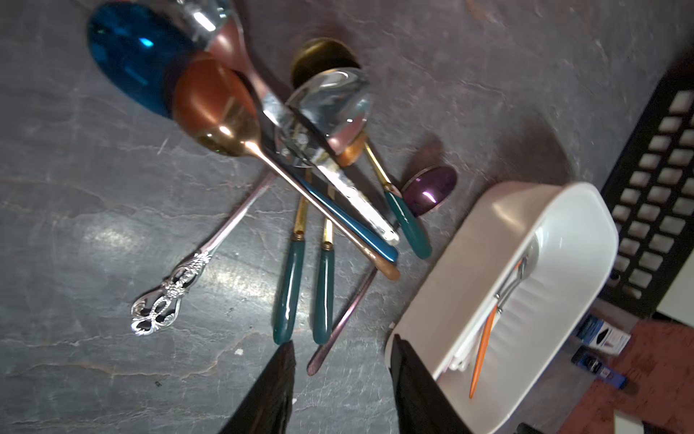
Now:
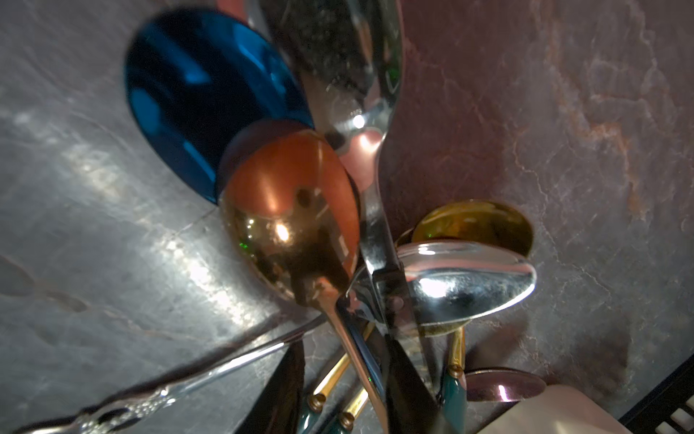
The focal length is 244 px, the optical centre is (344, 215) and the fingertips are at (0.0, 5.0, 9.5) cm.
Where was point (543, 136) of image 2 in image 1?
out of view
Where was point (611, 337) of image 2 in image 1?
[531, 132]
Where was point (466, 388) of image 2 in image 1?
[401, 198]
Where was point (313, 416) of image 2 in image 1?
[299, 244]
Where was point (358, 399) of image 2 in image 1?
[328, 230]
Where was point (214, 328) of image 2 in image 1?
[211, 205]
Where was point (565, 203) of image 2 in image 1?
[412, 34]
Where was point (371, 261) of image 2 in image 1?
[273, 116]
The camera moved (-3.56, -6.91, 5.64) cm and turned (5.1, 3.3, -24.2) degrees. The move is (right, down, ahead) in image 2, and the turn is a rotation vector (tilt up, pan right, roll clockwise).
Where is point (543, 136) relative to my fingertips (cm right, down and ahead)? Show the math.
Match in image 1: out of view, so can't triangulate
Depth by eye: about 10.6 cm
Right of the camera: about 8.7 cm
Down from the camera: about -3.2 cm
From the fingertips = (right, down, depth) - fingertips = (8.7, -3.2, 10.6) - (0.0, 5.0, 9.5) = (8.7, -8.2, 1.1) cm
If I closed now, would that point be between the fingertips? no
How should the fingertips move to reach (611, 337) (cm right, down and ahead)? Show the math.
Match in image 1: (531, 132)
Lens distortion: small, but non-square pixels can throw off triangulation
Depth by eye: about 19.8 cm
Right of the camera: about 21.8 cm
Down from the camera: about 9.4 cm
From the fingertips = (right, down, depth) - fingertips = (21.8, 9.4, 19.8) - (0.0, 5.0, 9.5) = (21.8, 4.4, 10.3) cm
If I closed now, would that point be between the fingertips? no
